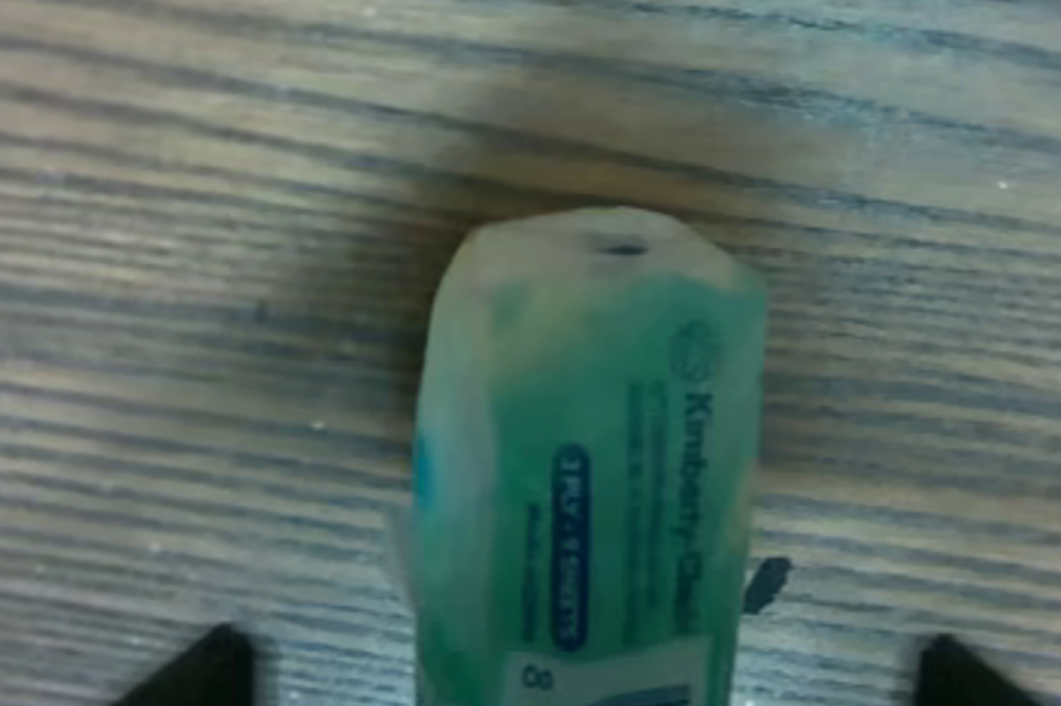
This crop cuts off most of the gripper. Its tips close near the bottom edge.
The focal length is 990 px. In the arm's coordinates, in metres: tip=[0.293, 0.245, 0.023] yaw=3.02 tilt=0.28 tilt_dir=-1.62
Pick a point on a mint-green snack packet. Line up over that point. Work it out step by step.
Mint-green snack packet: at (574, 525)
Going straight down, the gripper lands at: (607, 680)
Offset right in the image ≈ -0.003 m
Offset up in the image ≈ 0.021 m
Image right, in the arm's axes = (cos(yaw), sin(yaw)) = (cos(3.02), sin(3.02)) = (-0.993, 0.121)
Image up, in the arm's axes = (-sin(yaw), cos(yaw)) = (-0.121, -0.993)
Move = offset right × image right + offset up × image up = -0.003 × (-0.993, 0.121) + 0.021 × (-0.121, -0.993) = (0.000, -0.021) m
Goal = tip + move = (0.293, 0.245) + (0.000, -0.021) = (0.293, 0.224) m
Distance to move = √(0.000² + (-0.021)²) = 0.021 m
Lined up to begin with (within 0.02 m)? 0.021 ≥ 0.02, so no
